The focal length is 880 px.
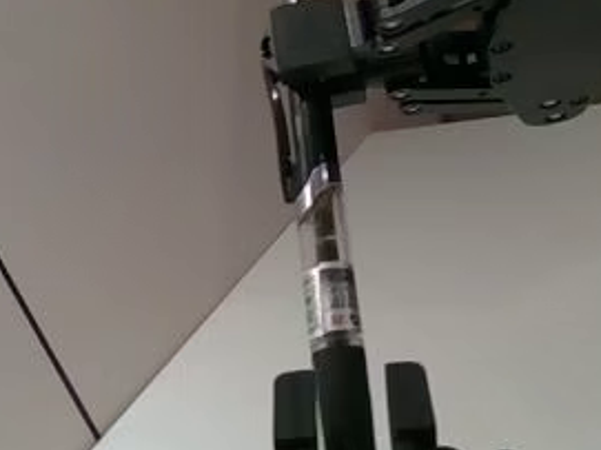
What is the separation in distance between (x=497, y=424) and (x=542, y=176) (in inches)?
10.54

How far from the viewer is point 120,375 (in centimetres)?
64.7

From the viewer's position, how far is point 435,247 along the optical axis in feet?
2.102

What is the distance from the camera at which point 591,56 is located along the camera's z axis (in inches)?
8.14

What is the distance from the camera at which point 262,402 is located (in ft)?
1.975

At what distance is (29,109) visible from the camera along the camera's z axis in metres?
0.585

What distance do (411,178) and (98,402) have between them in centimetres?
30.6

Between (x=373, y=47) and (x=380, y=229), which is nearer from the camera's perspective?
(x=373, y=47)

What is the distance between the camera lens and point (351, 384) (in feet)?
0.551

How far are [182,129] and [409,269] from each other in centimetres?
21.6

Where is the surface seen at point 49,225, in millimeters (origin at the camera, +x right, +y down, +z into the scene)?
(-170, -1, 600)

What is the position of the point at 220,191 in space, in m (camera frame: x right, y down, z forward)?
(-0.067, -0.029, 0.738)

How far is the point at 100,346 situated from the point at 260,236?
193mm

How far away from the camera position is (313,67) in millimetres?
191

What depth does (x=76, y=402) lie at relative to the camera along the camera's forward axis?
61.8 centimetres

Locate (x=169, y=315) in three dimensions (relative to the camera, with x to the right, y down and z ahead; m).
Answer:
(-0.101, 0.069, 0.689)

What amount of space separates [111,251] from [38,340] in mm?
84

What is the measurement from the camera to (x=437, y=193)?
70.3 centimetres

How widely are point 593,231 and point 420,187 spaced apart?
16.2 cm
